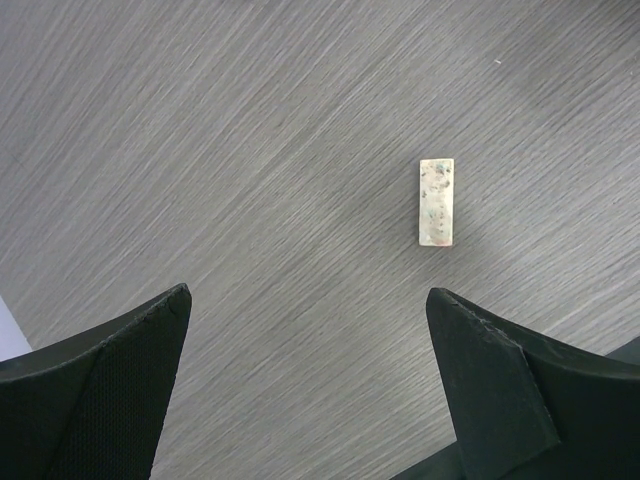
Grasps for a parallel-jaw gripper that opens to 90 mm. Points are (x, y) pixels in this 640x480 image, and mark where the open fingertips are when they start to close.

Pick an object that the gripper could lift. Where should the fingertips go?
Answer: [[403, 202], [470, 202]]

